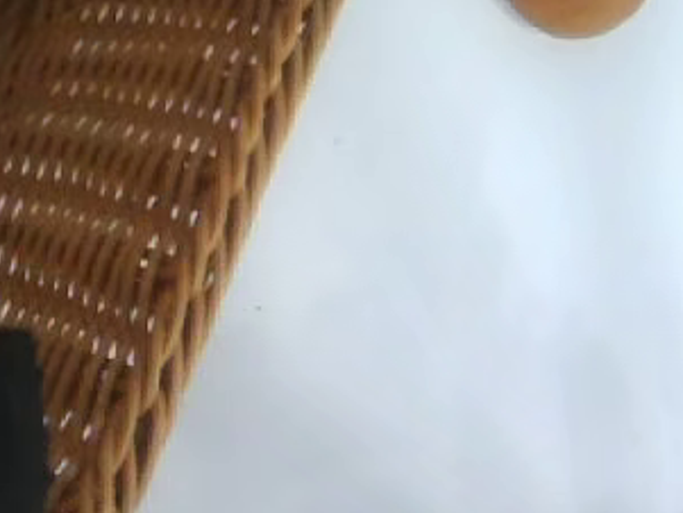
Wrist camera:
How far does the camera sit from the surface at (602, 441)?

0.530 metres

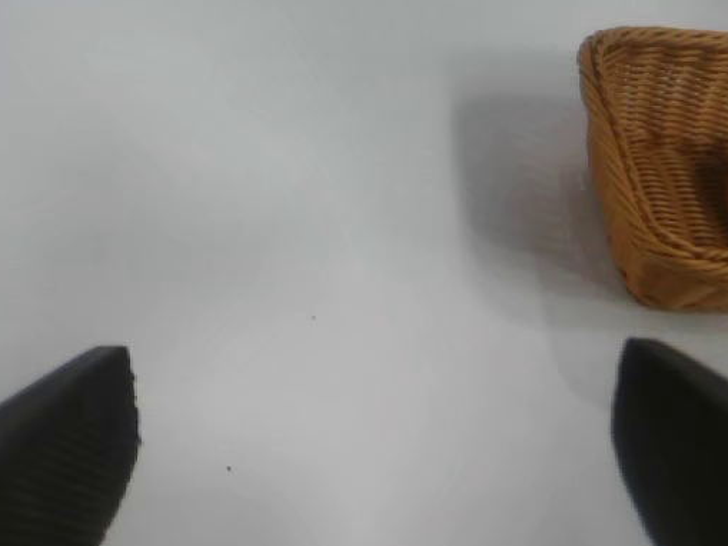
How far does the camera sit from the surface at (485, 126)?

0.527 metres

